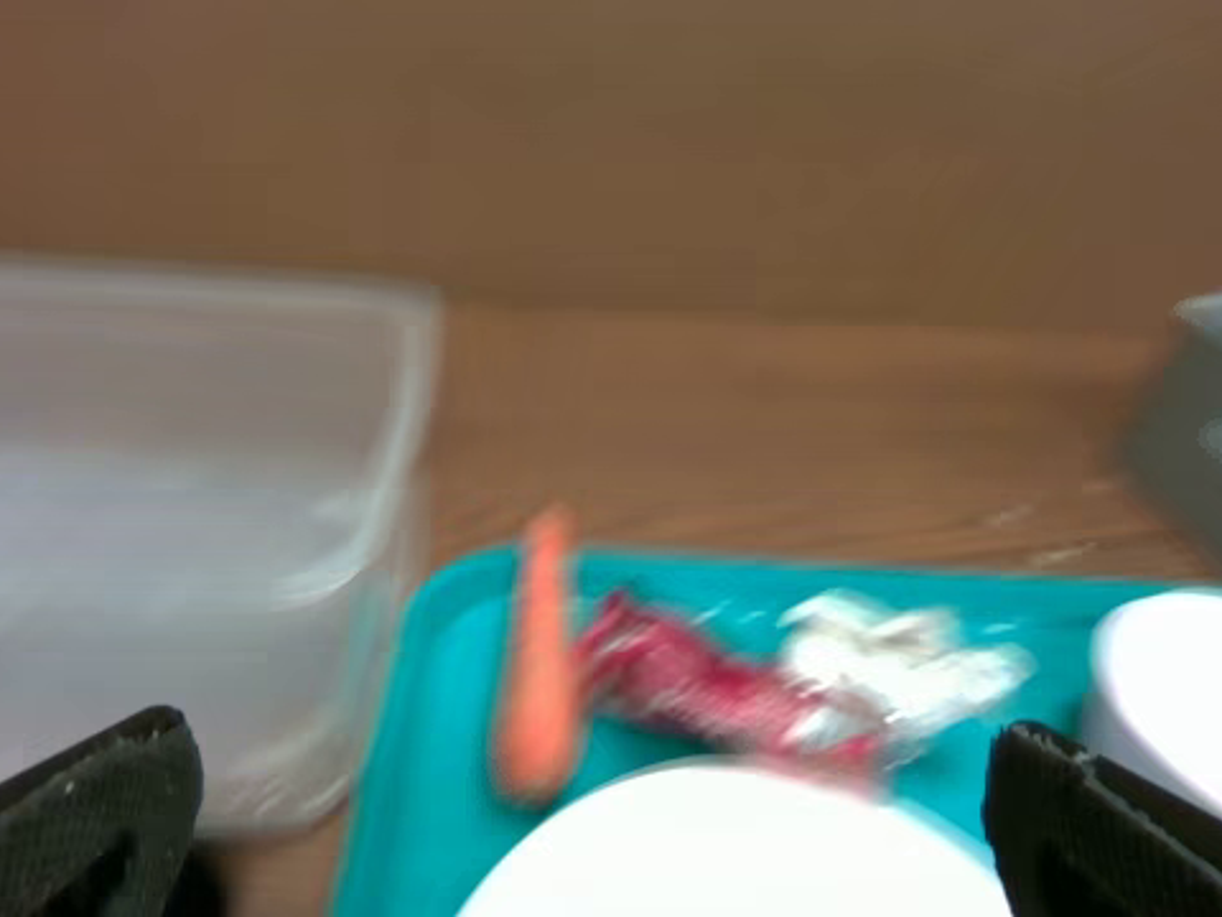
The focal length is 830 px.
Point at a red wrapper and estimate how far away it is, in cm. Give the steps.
Location: (675, 686)
Edges: (582, 636), (871, 768)
Size in the image = √((871 - 582)² + (768 - 636)²) = 318 px
Real size ≈ 10.9 cm
Distance = focal length × real size / size in the image = 830 × 10.9 / 318 = 28.4 cm
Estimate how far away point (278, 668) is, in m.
0.222
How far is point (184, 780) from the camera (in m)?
0.092
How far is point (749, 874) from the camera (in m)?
0.256
